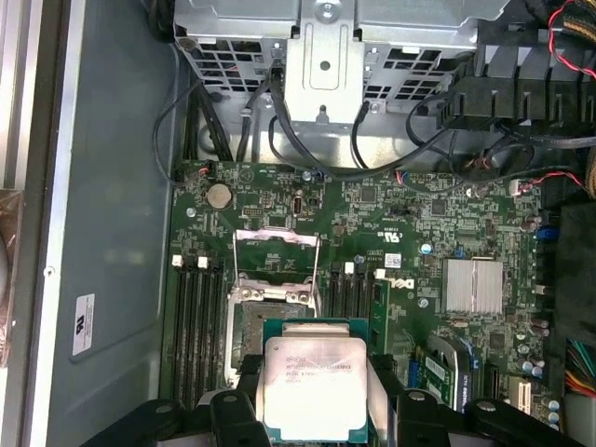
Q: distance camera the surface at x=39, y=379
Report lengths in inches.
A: 6.1
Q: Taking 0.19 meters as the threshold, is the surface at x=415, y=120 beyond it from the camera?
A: Yes
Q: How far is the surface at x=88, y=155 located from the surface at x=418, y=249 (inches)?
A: 9.5
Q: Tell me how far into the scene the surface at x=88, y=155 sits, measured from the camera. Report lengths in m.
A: 0.180
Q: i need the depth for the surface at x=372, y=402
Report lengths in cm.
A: 13.9
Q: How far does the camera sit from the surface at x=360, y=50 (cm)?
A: 22.8
